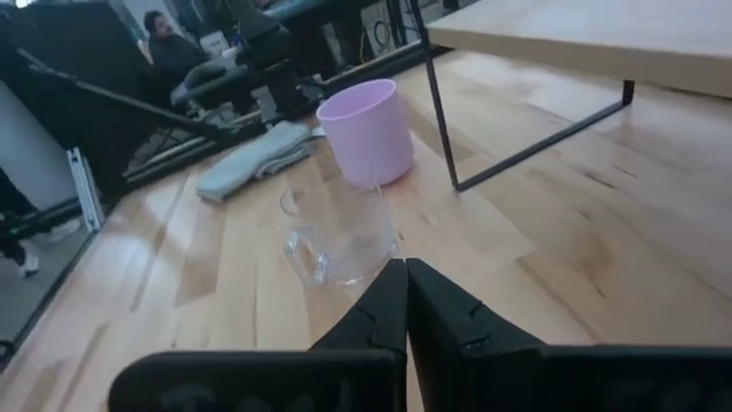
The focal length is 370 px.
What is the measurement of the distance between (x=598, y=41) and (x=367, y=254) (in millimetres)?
224

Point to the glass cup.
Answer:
[337,234]

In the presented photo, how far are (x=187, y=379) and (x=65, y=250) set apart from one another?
70.1cm

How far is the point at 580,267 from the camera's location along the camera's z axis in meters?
0.238

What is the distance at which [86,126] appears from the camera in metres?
0.630

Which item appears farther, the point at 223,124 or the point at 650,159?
the point at 223,124

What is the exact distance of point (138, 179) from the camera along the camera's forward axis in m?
0.685

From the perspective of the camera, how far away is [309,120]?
2.148 feet

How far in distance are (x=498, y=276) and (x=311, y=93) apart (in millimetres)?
538

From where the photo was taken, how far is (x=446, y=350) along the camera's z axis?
6.6 cm

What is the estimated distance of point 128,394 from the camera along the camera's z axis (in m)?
0.036

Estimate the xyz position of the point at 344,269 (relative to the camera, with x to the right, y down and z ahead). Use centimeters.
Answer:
(-1.8, 5.2, 31.5)

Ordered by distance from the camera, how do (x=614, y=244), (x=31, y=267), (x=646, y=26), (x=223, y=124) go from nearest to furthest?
(x=646, y=26) → (x=614, y=244) → (x=31, y=267) → (x=223, y=124)

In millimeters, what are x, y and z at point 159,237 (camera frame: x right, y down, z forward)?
(-275, 39, 492)

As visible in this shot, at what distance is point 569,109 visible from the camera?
39.5 cm

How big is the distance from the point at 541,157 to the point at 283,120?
1.556ft

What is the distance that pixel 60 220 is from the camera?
69.5cm

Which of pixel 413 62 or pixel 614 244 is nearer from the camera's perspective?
pixel 614 244
